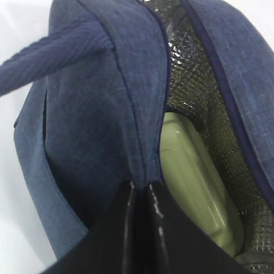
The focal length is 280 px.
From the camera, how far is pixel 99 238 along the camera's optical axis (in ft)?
0.27

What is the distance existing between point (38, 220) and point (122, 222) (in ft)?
0.59

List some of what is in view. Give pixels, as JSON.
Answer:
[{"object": "lunch box", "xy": [196, 183]}]

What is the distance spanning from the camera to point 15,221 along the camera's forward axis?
233 mm

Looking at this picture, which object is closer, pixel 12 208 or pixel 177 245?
pixel 177 245

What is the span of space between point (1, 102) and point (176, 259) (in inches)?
9.69

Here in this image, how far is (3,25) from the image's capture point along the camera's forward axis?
299mm

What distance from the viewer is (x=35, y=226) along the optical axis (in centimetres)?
23.6

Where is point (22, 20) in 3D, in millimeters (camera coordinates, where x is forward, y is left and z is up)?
(312, 128, 130)

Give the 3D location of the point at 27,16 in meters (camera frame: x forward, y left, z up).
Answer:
(0.317, 0.124, 0.137)

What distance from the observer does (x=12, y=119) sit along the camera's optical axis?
0.860ft

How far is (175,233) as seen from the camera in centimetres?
7.7

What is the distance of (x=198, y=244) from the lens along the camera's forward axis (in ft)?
0.26

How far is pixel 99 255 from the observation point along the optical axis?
0.237ft

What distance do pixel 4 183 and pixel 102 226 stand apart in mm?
185

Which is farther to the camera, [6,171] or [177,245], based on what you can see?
[6,171]

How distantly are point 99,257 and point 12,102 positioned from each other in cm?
23.4
